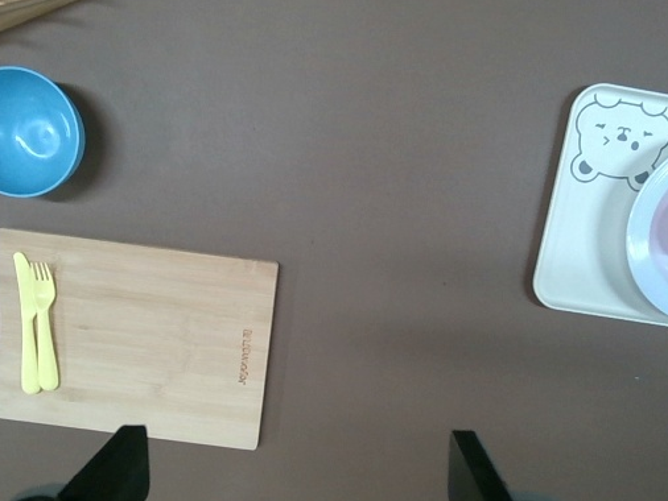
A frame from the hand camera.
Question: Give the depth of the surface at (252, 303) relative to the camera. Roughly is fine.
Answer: Around 0.60 metres

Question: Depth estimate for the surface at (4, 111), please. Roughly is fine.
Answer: Around 0.56 metres

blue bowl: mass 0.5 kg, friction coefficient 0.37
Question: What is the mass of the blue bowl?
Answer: 0.5 kg

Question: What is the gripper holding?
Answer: Nothing

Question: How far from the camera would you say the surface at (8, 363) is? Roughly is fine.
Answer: Around 0.61 metres

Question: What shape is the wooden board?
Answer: The wooden board is rectangular.

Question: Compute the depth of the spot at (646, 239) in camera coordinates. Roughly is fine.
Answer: Around 0.61 metres

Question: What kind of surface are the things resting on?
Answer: They are resting on a plain, flat, grey-brown surface.

